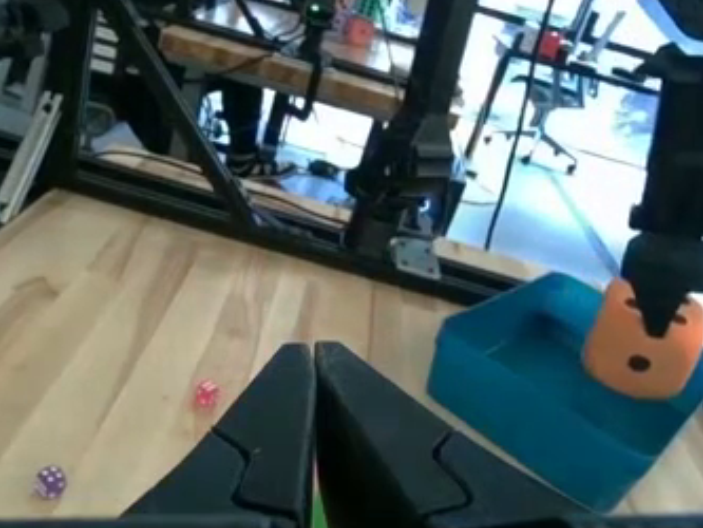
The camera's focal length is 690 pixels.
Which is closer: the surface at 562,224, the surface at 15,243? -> the surface at 15,243
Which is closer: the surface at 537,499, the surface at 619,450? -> the surface at 537,499
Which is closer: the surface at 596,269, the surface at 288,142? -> the surface at 288,142
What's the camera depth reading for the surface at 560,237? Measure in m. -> 3.89 m
